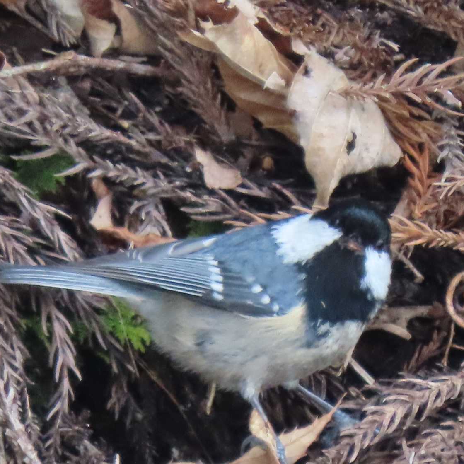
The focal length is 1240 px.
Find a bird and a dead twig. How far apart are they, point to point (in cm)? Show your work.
Bird: at (249, 295), depth ≈ 36.2 cm
Dead twig: at (85, 64), depth ≈ 33.0 cm
Offset in the image plane ≈ 7.4 cm
Depth offset = 36.2 − 33.0 = 3.2 cm
Total distance = √(offset in the image plane² + depth offset²) = √(7.4² + 3.2²) = 8.1 cm
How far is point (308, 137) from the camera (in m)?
0.33
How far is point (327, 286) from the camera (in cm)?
35.8
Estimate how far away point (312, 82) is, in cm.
33.0
